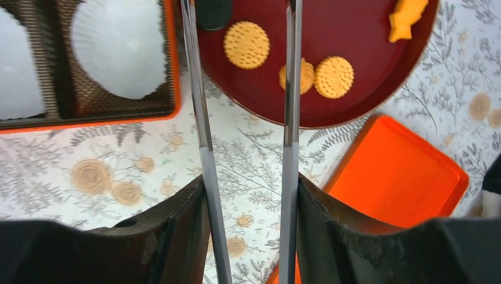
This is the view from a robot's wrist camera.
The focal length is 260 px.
Give the along-axis distance from the fingertip plane to the red plate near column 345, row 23. Answer: 0.220 m
Tell me the sideways distance I'd have to cover to line up with the red plate. Answer: 0.110 m to the right
left or right of the gripper, the orange plastic lid near column 397, row 180? Answer: right
Along the gripper's forward direction, how far do the fingertips have left to the orange plastic lid near column 397, row 180? Answer: 0.114 m
